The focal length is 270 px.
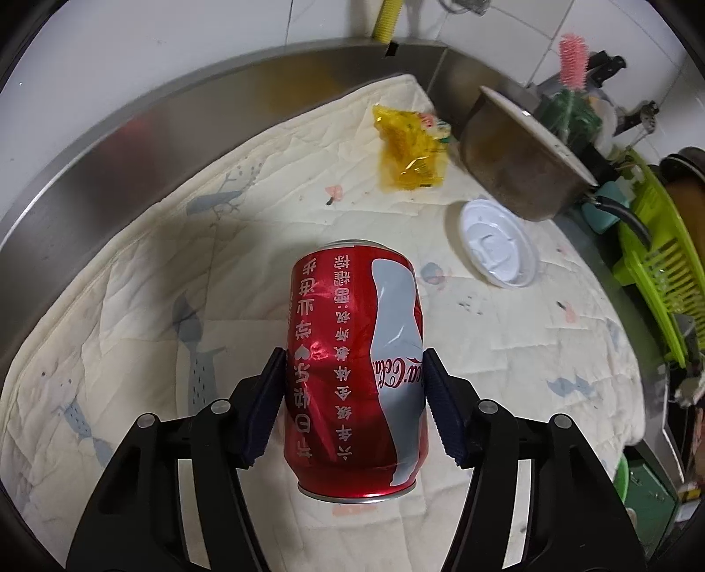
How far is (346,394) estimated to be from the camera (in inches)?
3.62

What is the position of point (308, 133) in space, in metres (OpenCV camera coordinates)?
(-0.037, -0.122, 0.194)

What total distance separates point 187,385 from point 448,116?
0.489 m

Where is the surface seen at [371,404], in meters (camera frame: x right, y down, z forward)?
(0.006, 0.043, 0.091)

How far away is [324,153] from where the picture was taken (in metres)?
0.218

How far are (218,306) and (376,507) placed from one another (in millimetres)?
160

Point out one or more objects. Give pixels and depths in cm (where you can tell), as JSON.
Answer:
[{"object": "crumpled yellow wrapper", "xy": [410, 149], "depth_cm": 21.8}, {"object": "white plastic lid", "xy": [498, 251], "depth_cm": 23.6}, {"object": "metal pot", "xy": [520, 163], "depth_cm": 22.2}, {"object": "dented red Coca-Cola can", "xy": [353, 365], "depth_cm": 9.6}, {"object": "green dish rack", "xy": [661, 273]}, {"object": "cream quilted cloth", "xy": [146, 273], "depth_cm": 13.1}]

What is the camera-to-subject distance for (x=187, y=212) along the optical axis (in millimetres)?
140

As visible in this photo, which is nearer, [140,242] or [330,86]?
[140,242]

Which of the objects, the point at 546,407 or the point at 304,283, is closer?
the point at 304,283

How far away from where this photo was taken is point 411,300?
0.368 ft

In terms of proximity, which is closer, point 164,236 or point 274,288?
point 164,236

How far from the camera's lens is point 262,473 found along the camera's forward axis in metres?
0.120

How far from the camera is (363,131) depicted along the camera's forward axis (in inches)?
9.48

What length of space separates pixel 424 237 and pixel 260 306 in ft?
0.466

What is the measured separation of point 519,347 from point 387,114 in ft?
0.808

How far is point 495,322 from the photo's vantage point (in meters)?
0.198

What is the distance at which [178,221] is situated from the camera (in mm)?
136
